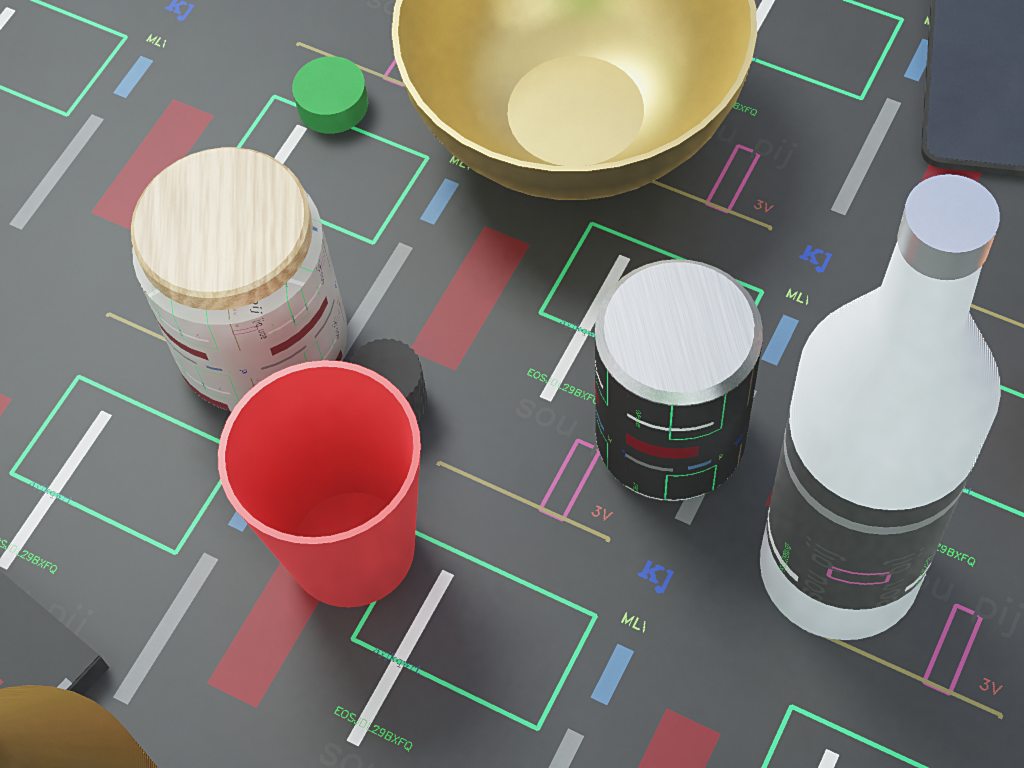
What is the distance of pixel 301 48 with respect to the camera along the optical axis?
98.7 centimetres

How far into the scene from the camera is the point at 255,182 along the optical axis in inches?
31.66

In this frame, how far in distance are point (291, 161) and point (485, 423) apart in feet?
0.64

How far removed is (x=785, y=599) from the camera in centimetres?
80.0

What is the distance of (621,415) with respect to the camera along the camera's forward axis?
0.78 metres

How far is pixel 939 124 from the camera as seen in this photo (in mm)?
932

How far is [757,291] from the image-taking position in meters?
0.90

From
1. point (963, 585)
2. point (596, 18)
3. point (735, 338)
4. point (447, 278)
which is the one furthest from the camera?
point (596, 18)

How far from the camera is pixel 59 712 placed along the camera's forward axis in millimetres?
546

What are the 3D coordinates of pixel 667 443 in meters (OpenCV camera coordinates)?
(0.070, 0.027, 0.785)

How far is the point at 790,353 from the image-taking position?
2.888 feet

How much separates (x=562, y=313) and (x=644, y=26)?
0.592ft

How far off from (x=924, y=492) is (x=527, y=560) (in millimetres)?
231

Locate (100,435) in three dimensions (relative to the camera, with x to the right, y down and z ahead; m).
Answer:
(-0.208, 0.026, 0.877)

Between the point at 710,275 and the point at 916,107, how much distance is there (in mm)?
240

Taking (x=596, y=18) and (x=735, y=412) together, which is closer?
(x=735, y=412)

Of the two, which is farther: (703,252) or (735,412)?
(703,252)
